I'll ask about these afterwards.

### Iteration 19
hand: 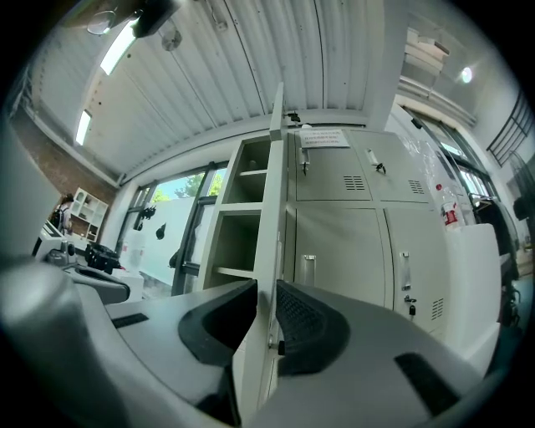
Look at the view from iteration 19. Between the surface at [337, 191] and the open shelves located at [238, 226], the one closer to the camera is the surface at [337, 191].

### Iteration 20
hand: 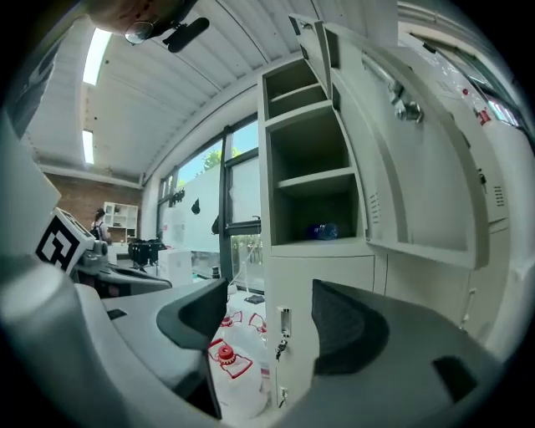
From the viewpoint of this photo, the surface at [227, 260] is 141.0cm away.
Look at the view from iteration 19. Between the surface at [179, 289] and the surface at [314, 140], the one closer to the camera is the surface at [314, 140].
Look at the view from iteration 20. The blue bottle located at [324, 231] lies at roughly 43.8cm from the camera.

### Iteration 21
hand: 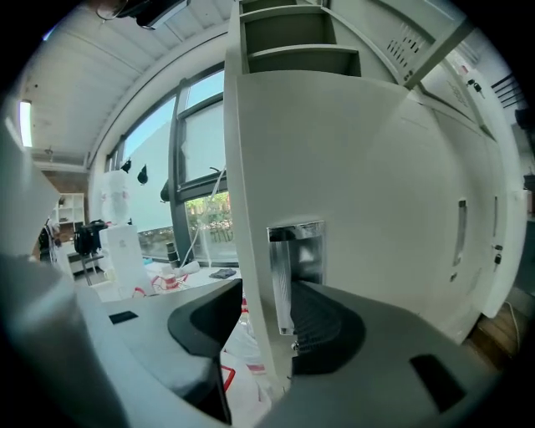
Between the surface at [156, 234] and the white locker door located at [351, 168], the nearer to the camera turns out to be the white locker door located at [351, 168].
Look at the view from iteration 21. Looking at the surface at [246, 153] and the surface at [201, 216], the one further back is the surface at [201, 216].
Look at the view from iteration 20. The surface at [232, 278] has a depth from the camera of 141.0cm.
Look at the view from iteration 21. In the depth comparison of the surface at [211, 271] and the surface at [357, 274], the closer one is the surface at [357, 274].
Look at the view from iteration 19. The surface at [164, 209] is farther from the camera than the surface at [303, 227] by 144.4cm.
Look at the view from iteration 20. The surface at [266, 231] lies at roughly 36.3cm from the camera.
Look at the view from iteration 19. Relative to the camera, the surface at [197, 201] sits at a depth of 151.6cm.
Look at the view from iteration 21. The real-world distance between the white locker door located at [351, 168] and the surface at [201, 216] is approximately 114.0cm.
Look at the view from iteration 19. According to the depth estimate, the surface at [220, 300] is 7.0cm from the camera.
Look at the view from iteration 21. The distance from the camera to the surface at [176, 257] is 102.8cm.
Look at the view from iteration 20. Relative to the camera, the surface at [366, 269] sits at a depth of 23.2cm.
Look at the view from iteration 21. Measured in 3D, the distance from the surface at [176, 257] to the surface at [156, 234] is 49.5cm.
